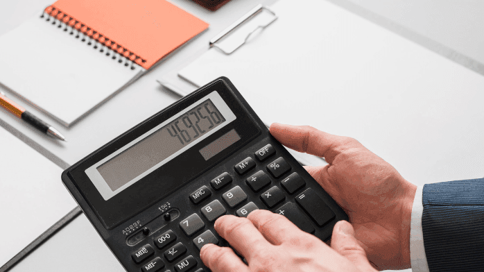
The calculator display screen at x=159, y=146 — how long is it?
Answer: 11.9 centimeters
